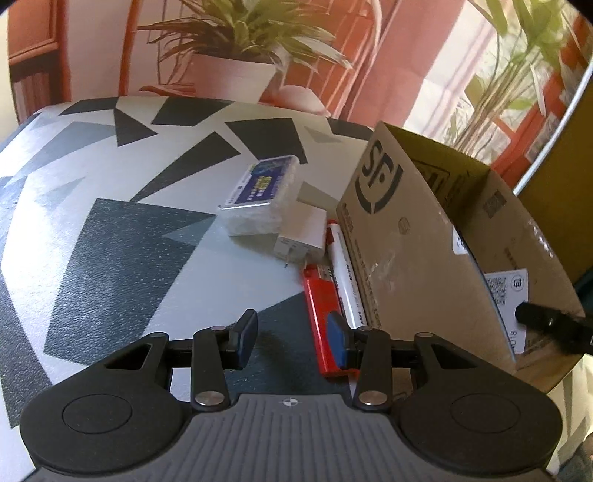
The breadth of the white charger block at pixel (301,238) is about 3.4 centimeters.
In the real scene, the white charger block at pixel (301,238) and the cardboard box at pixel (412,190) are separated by 8.6 centimeters, point to point.
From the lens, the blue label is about 20.1 centimeters away.
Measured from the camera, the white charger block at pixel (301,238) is 19.6 centimeters away.
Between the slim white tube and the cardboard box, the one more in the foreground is the cardboard box.
